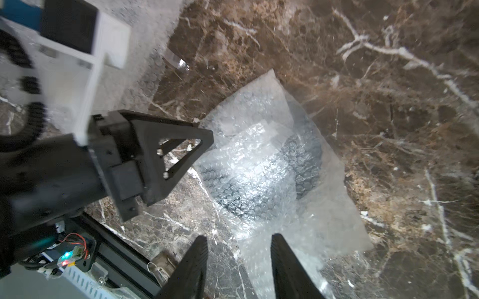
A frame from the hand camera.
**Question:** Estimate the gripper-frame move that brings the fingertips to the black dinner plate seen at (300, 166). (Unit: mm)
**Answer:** 75 right; 22 down; 114 forward

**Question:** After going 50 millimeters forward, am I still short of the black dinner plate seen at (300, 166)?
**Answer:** Yes.

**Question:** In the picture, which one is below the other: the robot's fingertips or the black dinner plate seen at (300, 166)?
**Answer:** The robot's fingertips.

